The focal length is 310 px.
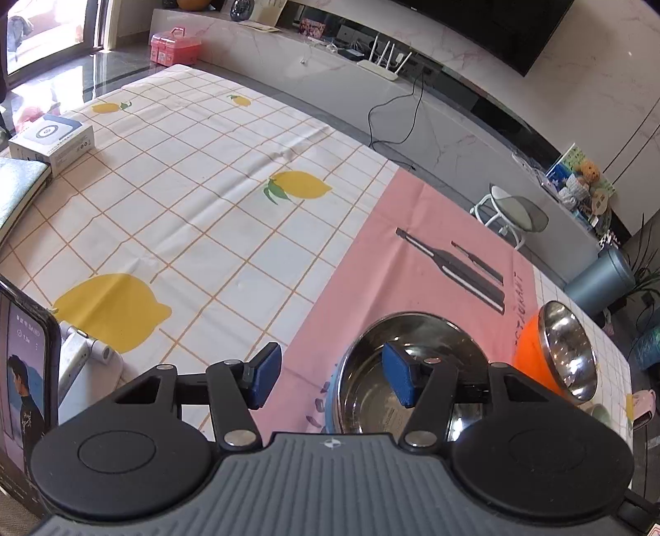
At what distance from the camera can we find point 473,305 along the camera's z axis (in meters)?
0.334

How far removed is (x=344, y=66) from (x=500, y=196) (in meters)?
0.926

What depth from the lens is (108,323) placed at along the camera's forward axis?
0.602 ft

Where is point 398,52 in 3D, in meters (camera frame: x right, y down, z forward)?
(0.340, -1.118, 1.221)

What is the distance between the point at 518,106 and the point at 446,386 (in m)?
1.659

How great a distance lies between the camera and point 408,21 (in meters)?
1.102

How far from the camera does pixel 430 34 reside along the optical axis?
1113 mm

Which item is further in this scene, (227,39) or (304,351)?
(227,39)

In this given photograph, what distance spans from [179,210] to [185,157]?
0.293 ft

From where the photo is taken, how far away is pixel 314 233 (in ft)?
1.016

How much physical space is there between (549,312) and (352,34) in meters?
1.644

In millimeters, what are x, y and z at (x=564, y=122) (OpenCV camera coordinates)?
(1179, -772, 1073)

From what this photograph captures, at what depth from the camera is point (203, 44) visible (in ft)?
4.331

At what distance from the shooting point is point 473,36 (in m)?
0.969

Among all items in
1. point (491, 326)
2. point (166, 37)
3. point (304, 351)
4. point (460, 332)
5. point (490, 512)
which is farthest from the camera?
point (166, 37)

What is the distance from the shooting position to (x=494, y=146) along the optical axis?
1204 mm

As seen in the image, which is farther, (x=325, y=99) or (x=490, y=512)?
(x=325, y=99)

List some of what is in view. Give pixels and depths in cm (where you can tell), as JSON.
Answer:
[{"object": "blue steel-lined bowl", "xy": [368, 391], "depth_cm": 18.1}, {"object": "grey bin", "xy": [598, 276]}, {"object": "stand", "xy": [90, 383], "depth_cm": 15.0}, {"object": "orange steel-lined bowl", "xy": [557, 355]}, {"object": "white box", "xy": [52, 140]}]
